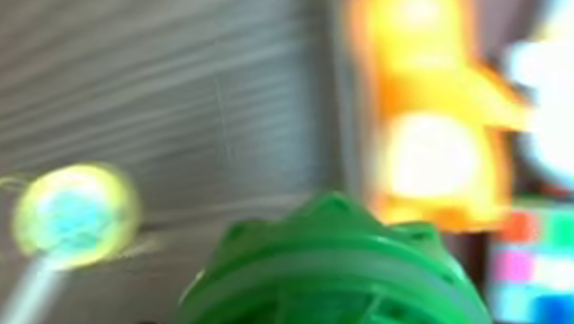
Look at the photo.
please estimate depth for pixel (467, 99)
Report lengths in cm. -> 26.9 centimetres
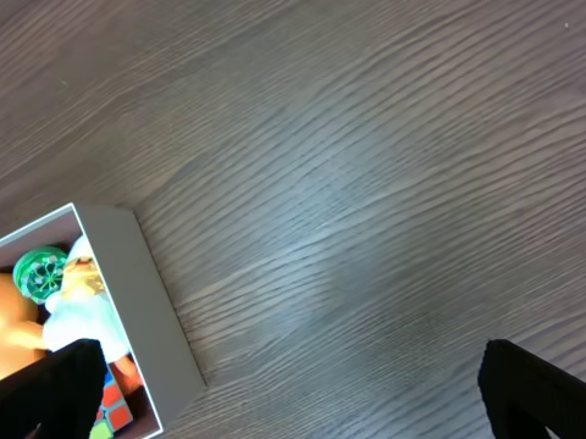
please estimate depth for pixel (165, 45)
Report lengths in cm. -> 40.8 centimetres
